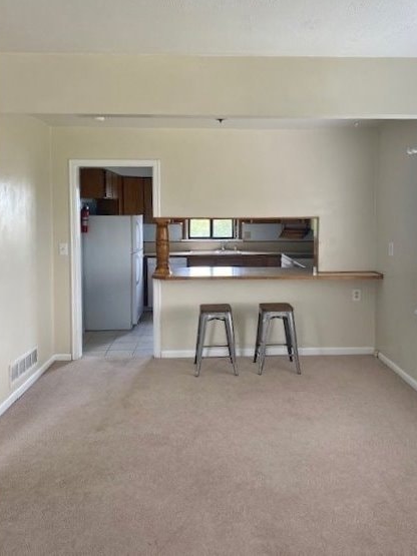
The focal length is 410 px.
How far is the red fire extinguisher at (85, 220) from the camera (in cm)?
506.6
